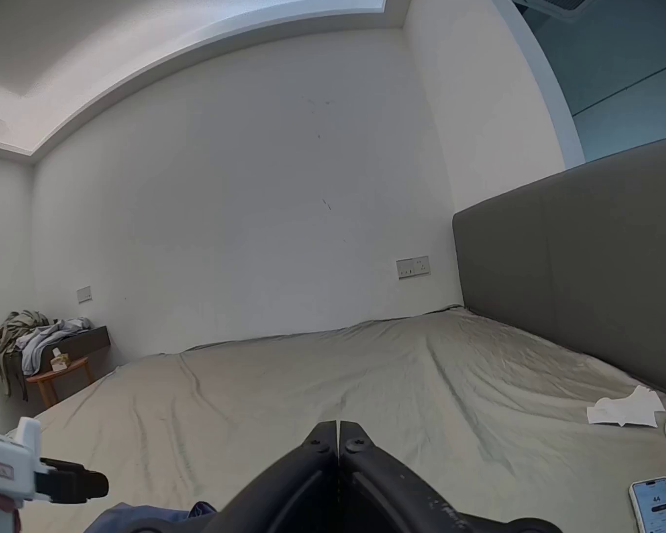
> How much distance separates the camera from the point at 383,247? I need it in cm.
about 143.8 cm
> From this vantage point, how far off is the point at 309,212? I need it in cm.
about 144.6 cm
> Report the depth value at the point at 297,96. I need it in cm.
about 144.5 cm
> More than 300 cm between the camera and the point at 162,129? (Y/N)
N
